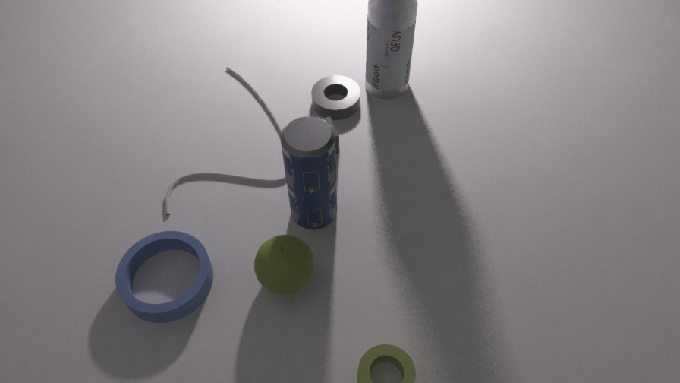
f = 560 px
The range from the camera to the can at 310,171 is 21.4 inches.
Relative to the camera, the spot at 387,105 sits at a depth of 29.4 inches.
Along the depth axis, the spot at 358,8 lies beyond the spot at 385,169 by 7.5 inches.
